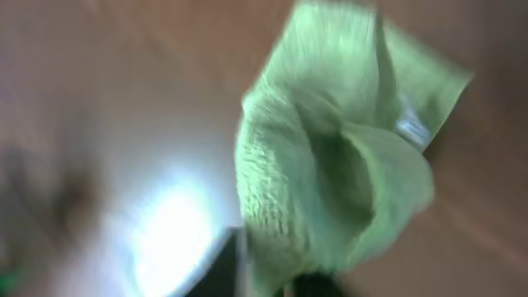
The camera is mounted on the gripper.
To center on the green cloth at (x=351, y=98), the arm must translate right.
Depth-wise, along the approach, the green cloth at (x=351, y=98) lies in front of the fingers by 18 cm.
